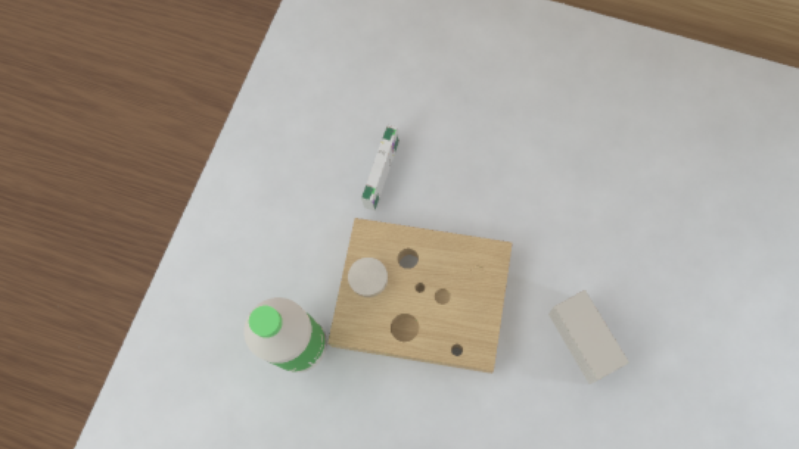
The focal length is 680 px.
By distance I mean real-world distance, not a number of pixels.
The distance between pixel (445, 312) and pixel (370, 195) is 6.8 inches.
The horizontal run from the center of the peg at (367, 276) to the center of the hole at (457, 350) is 5.3 inches.
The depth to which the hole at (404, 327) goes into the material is 0.9 inches.
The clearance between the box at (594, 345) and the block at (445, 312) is 2.2 inches.
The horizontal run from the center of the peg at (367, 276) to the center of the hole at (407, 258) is 2.1 inches.
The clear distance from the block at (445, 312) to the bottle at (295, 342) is 0.2 inches.
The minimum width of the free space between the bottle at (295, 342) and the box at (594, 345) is 10.6 inches.
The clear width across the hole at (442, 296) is 0.8 inches.
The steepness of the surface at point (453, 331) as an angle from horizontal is 0 deg.
